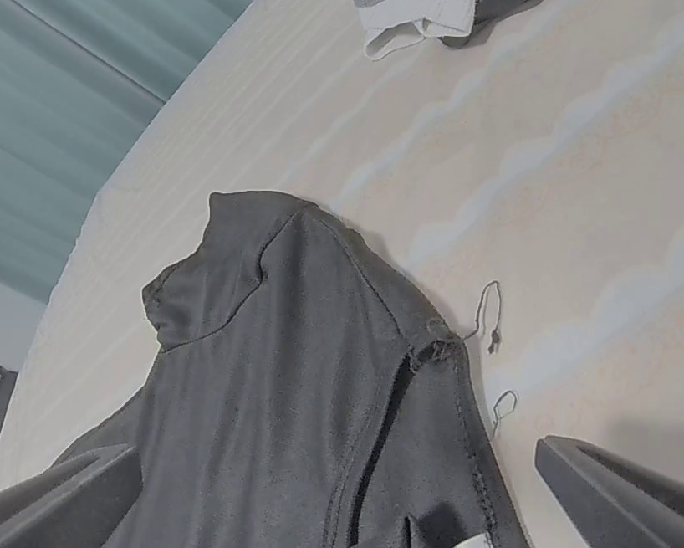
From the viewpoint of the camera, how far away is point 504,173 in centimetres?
18.2

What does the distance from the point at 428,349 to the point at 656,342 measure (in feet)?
0.253

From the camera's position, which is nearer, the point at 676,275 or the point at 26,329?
the point at 676,275

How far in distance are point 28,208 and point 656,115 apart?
2285 millimetres

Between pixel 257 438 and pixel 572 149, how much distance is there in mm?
198

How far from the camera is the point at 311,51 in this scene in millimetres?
447

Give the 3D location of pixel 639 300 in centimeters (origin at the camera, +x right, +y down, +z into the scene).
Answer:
(9.3, 1.0, 12.1)

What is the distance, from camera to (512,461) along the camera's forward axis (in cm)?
13.0

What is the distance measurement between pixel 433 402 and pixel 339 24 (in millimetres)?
416

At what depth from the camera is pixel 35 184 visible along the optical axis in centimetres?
164.9

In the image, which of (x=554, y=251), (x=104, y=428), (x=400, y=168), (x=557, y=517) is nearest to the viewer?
(x=557, y=517)

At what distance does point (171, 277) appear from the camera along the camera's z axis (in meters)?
0.371

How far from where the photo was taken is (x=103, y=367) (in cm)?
47.7

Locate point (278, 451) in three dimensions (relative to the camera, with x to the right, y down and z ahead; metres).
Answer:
(-0.030, 0.085, 0.199)

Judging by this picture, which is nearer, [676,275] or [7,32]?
[676,275]

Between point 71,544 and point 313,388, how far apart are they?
0.142m

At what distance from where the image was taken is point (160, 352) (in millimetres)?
331

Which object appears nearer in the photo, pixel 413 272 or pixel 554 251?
pixel 554 251

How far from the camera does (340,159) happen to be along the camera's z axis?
0.944 ft

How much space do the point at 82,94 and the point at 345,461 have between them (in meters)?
1.718

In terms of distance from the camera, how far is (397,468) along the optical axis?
6.15 inches

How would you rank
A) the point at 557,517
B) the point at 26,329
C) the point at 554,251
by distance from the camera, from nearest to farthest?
the point at 557,517 → the point at 554,251 → the point at 26,329

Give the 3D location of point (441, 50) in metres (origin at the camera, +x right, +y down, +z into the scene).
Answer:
(0.067, -0.145, 0.259)
